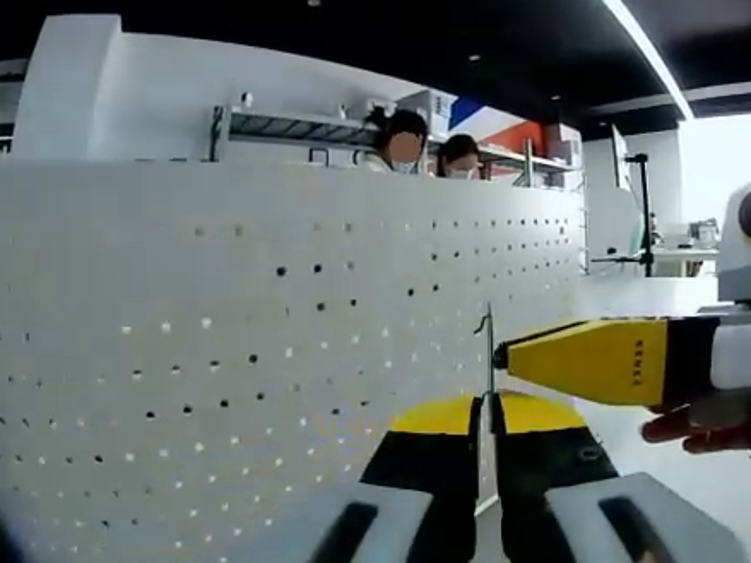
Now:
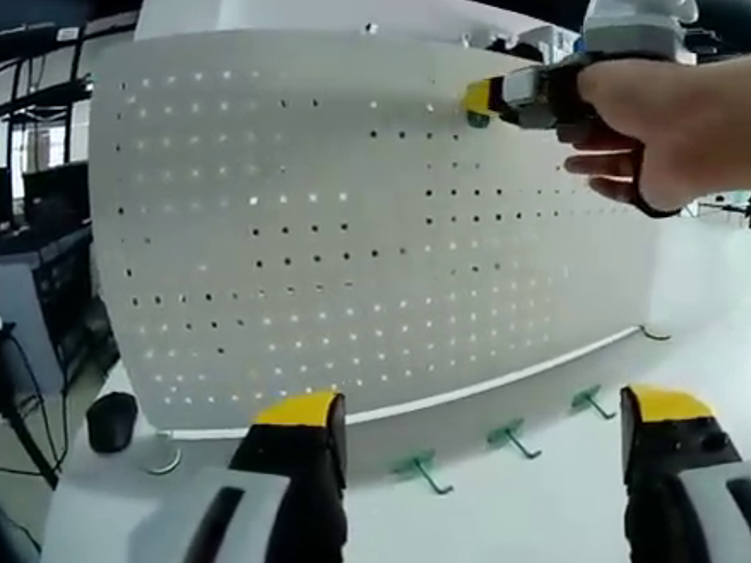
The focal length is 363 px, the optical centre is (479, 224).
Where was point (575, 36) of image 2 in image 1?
[455, 101]
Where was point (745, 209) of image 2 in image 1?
[639, 258]
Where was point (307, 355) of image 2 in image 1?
out of view
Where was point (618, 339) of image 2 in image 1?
hidden
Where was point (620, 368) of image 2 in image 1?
hidden
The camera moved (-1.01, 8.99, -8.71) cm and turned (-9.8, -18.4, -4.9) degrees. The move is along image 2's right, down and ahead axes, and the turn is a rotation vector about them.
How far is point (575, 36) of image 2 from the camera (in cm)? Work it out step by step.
Same point in image 1: (455, 101)
Lens distortion: too large to triangulate
Depth by eye ≈ 347.2 cm
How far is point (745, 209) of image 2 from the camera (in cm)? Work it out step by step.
Same point in image 1: (639, 258)
Lens distortion: too large to triangulate
Depth by eye ≈ 176.6 cm
